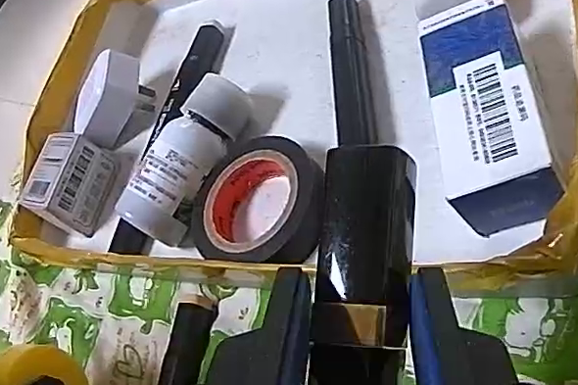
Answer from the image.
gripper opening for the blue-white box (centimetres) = 3.5
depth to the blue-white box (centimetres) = 17.9
